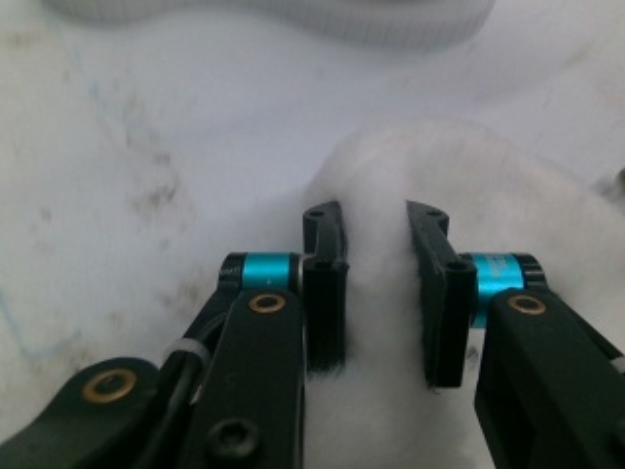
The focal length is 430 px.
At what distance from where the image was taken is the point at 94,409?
5.5cm

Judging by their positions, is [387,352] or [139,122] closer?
[387,352]

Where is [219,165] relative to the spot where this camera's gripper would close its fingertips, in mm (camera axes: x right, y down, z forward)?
(-50, -34, 49)

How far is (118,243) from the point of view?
0.139 m

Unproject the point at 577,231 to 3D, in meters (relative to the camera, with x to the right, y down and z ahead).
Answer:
(0.100, -0.001, 0.154)

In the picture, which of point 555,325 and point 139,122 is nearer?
point 555,325

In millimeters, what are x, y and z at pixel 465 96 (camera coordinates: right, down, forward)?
(77, -69, 208)

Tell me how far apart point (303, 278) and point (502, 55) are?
0.215 metres

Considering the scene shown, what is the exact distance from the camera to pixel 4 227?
0.137 metres

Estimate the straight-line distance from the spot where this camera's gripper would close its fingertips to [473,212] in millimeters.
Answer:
57

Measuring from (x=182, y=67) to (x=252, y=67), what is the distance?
0.100 ft

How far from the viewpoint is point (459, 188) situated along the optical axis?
149mm

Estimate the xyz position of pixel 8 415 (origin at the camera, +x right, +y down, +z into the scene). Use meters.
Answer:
(-0.077, 0.046, 0.110)

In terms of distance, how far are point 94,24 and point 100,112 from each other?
0.055 metres

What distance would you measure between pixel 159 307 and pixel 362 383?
0.068m

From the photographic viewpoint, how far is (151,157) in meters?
0.159

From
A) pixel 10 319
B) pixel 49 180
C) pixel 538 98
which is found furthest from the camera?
pixel 538 98

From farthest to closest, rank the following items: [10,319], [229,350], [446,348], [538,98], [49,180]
1. [538,98]
2. [49,180]
3. [10,319]
4. [446,348]
5. [229,350]

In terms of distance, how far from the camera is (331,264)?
0.281 ft

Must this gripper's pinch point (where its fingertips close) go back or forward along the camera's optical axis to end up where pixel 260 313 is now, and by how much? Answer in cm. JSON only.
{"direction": "back", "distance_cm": 4.1}

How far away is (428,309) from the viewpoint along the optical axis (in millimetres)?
90

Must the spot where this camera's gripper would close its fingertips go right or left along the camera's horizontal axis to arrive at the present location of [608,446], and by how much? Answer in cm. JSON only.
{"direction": "right", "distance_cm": 1.7}

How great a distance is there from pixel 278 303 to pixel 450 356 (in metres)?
0.038

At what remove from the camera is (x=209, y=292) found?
0.135 m

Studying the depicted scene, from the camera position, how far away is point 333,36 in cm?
21.3

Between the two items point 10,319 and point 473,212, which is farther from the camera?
point 473,212

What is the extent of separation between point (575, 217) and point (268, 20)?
0.554 ft
